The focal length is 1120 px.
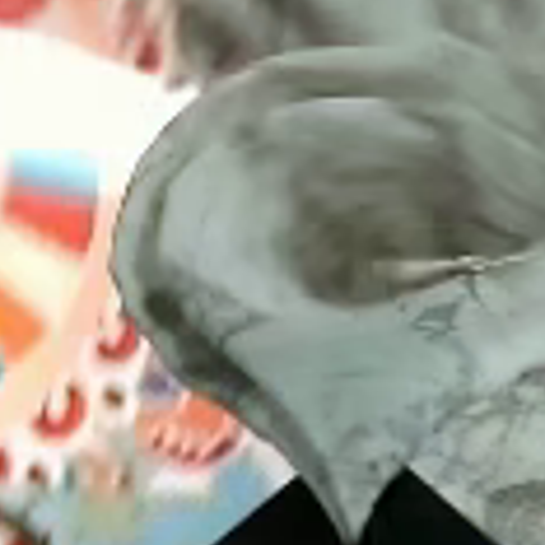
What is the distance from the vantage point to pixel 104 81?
17.76 inches

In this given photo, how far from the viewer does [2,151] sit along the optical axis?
43.4 cm

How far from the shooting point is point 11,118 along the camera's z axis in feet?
1.434

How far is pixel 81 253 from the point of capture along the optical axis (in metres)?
0.447

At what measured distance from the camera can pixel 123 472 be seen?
0.454 metres

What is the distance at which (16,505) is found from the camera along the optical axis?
430 mm

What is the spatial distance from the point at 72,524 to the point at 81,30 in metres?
0.195

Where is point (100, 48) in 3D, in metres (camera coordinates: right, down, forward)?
(-0.068, -0.089, 0.452)

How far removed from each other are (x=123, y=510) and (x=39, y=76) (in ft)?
0.575

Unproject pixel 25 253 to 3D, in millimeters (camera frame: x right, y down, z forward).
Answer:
(-95, -7, 437)

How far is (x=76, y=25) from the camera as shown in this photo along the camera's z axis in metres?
0.450

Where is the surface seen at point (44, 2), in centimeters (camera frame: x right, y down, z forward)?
(-8.9, -10.6, 44.7)

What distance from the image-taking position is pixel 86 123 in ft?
1.469

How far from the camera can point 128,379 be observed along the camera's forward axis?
457 millimetres

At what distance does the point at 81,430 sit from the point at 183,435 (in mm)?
44
